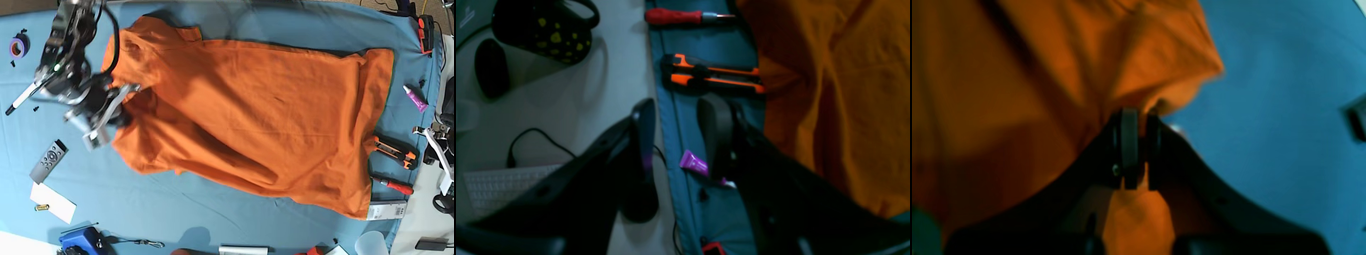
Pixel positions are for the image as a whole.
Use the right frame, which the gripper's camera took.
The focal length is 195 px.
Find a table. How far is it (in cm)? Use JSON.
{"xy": [1284, 106], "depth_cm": 19.2}
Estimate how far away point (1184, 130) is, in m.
0.19
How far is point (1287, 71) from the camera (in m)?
0.20
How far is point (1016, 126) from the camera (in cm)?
13.1
